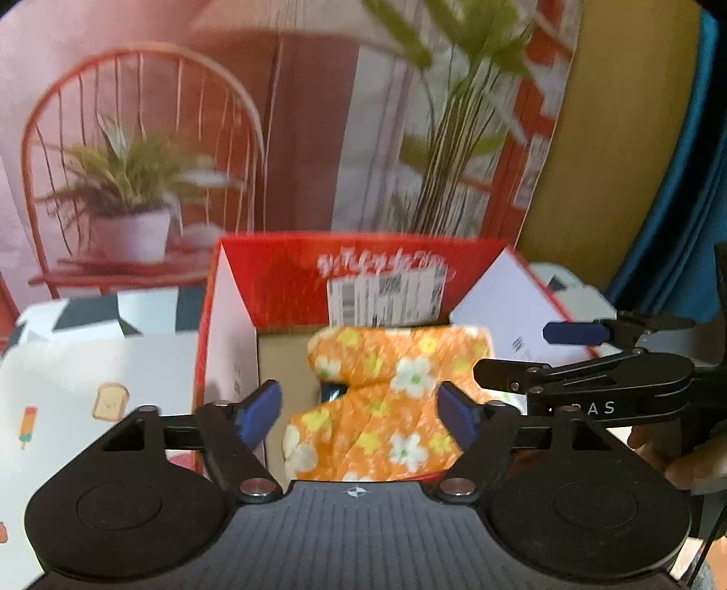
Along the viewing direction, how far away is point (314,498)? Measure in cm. 5.6 cm
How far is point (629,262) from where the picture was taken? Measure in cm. 55.3 cm
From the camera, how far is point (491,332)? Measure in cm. 33.2 cm
